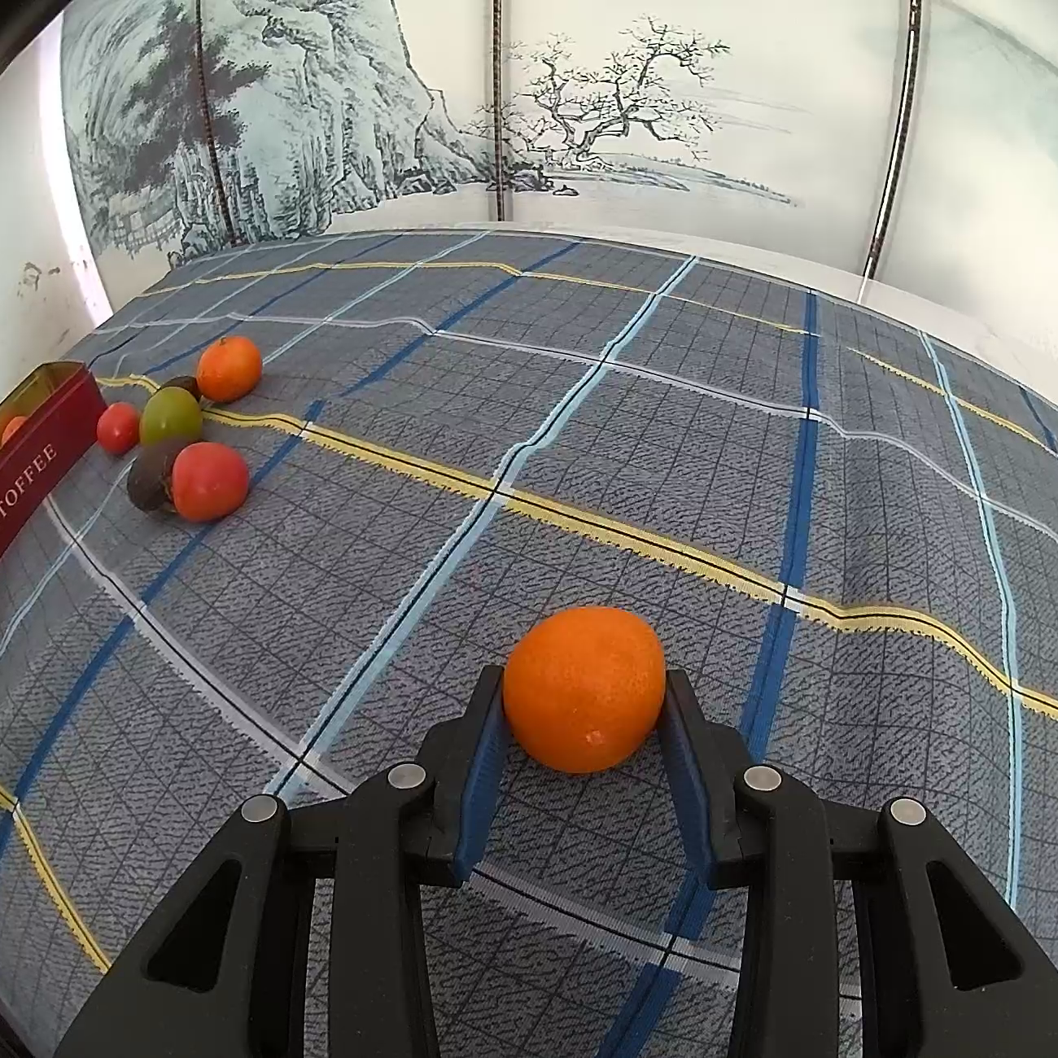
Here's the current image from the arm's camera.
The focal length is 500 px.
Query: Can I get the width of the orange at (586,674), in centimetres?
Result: around 3.6 centimetres
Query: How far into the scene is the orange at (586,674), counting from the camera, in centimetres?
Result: around 10.3 centimetres
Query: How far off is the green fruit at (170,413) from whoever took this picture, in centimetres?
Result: around 17.6 centimetres
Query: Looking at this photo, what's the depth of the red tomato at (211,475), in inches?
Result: around 6.1 inches
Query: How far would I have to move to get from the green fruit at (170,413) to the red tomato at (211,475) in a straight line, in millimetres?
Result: around 71 millimetres
